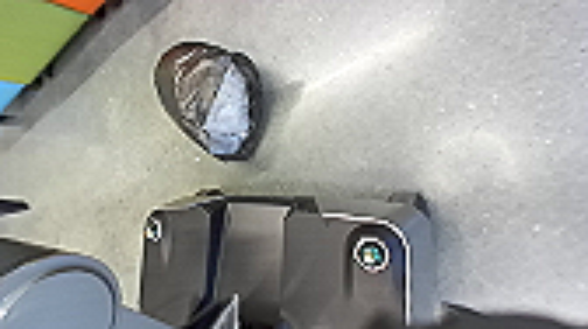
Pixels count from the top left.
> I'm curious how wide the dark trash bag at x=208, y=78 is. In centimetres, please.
26.5 centimeters.
